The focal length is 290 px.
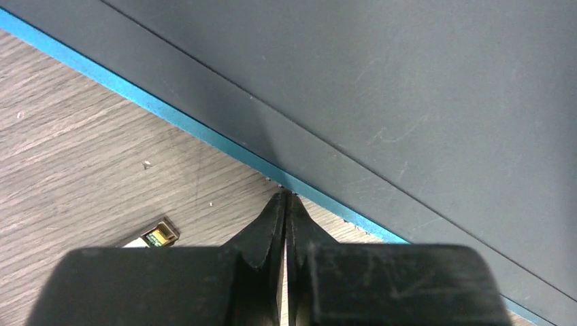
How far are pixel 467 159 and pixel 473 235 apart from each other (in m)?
0.034

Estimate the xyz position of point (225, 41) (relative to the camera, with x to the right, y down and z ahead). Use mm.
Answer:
(-17, -34, 81)

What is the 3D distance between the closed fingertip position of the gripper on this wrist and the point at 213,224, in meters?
0.038

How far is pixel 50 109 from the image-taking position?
0.122 meters

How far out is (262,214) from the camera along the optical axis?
0.362ft

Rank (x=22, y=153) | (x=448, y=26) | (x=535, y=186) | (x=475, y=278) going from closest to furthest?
(x=475, y=278) < (x=448, y=26) < (x=535, y=186) < (x=22, y=153)

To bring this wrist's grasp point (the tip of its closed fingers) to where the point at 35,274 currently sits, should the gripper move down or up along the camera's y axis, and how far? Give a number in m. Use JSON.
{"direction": "down", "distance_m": 0.040}

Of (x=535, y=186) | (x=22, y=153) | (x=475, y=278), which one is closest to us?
(x=475, y=278)

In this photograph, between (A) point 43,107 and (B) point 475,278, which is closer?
(B) point 475,278

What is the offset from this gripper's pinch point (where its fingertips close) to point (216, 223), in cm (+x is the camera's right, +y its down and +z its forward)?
(-3.5, 1.2, 0.1)

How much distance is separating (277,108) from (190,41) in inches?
1.19

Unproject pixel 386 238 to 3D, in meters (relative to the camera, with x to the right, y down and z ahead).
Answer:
(0.037, 0.028, 0.112)

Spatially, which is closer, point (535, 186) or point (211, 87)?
point (211, 87)

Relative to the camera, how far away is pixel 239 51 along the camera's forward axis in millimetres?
82

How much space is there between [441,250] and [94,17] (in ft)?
0.312

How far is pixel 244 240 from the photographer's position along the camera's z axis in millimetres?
85

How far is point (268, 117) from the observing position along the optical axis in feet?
0.294

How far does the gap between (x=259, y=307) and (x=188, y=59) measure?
0.066 meters

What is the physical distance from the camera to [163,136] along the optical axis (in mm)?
131

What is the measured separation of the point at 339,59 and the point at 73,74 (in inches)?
4.23

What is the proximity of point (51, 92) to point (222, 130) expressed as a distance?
85mm

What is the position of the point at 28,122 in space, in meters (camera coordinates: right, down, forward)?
(-0.111, -0.018, 0.124)

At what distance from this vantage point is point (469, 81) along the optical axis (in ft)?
0.297

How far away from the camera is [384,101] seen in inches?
3.56

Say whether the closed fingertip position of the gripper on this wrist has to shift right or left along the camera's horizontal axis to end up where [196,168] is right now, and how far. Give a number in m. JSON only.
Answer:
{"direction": "left", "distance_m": 0.041}

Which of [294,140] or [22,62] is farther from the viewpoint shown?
[22,62]

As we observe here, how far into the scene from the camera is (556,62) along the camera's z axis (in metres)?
0.091
